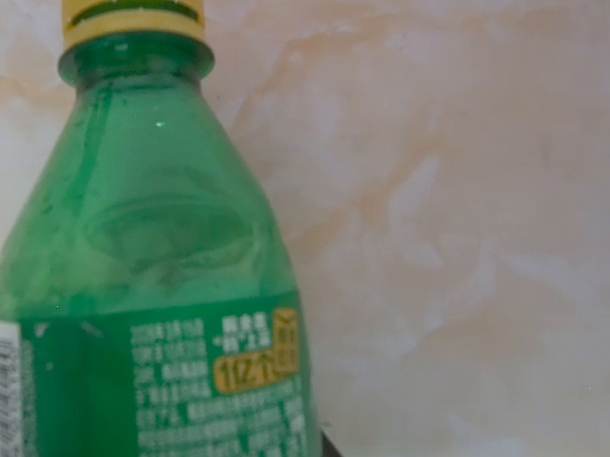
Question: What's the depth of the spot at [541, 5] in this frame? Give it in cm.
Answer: 13.7 centimetres.

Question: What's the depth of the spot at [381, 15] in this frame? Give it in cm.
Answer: 13.0 centimetres.

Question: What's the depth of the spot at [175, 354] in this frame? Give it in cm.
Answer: 6.0 centimetres.

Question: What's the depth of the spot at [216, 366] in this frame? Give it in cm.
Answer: 6.3 centimetres.

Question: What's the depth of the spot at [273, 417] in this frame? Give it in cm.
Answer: 6.8 centimetres.

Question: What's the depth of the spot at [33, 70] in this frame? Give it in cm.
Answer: 11.3 centimetres.

